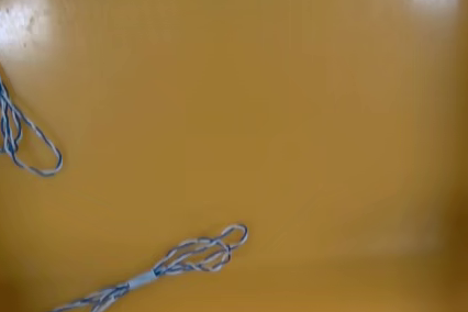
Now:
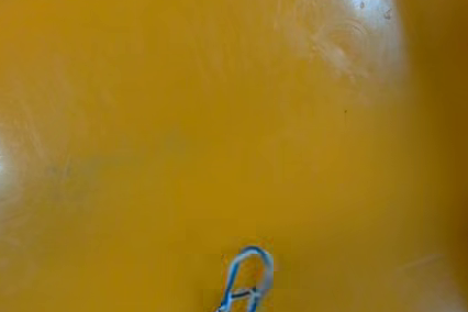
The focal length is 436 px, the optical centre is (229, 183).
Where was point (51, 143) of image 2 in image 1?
out of view
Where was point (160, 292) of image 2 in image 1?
[249, 72]
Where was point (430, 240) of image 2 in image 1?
[439, 89]
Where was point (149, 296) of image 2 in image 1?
[241, 72]
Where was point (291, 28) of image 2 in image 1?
out of view
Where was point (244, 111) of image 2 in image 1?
out of view
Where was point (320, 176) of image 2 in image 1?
[379, 19]
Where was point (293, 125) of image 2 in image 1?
out of view
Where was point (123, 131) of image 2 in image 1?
out of view
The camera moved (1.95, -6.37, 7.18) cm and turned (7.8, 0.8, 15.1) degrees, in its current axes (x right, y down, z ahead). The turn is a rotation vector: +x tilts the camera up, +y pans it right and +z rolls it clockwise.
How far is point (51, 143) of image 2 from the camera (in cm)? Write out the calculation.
Match in image 1: out of view, so can't triangulate
Depth ≈ 13.9 cm
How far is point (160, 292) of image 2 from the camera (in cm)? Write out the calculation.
Match in image 1: (249, 72)
Lens distortion: small
Corrected for the turn = (249, 72) rotated by (-7.8, -0.8, -15.1) degrees = (221, 132)
Shift in y = 132 - 292 = -160 px
Pixels from centre = 132 - 183 = -51 px
Depth = (focal length · move down - pixels from centre · move ahead) / shift = (436 · (-6.37) - (-51) · 7.18) / (-160) = (-2777.32 - (-366.18)) / (-160) = -2411.14 / (-160) = 15.1 cm
